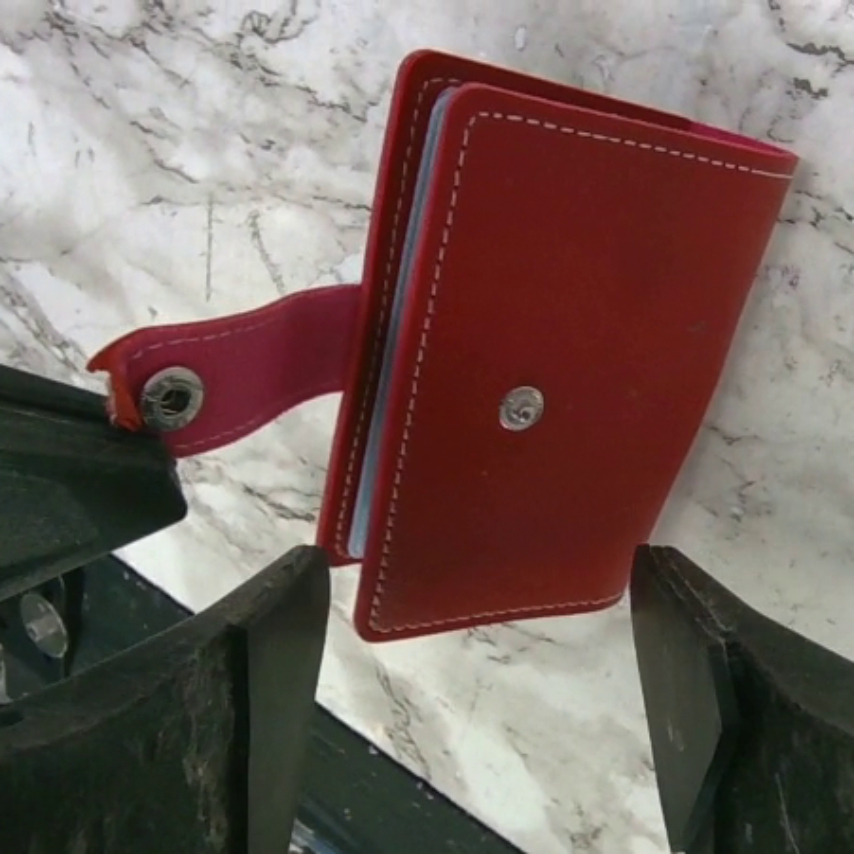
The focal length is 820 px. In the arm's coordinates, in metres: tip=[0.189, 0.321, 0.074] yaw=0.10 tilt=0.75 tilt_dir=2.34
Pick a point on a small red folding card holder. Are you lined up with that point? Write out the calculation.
Small red folding card holder: pixel (521, 349)
Where the gripper would land if it went straight down: (522, 532)
Offset right in the picture ~ 0.005 m
Offset up in the picture ~ 0.038 m
Picture right, in the arm's axes = (cos(yaw), sin(yaw)) = (cos(0.10), sin(0.10)) = (0.995, 0.100)
Picture up, in the arm's axes = (-sin(yaw), cos(yaw)) = (-0.100, 0.995)
Move = offset right * picture right + offset up * picture up = 0.005 * (0.995, 0.100) + 0.038 * (-0.100, 0.995) = (0.001, 0.038) m
Goal = tip + move = (0.189, 0.321) + (0.001, 0.038) = (0.190, 0.359) m
Length of the move = sqrt(0.001**2 + 0.038**2) = 0.038 m
Lined up (within 0.02 m)? 0.038 >= 0.02, so no
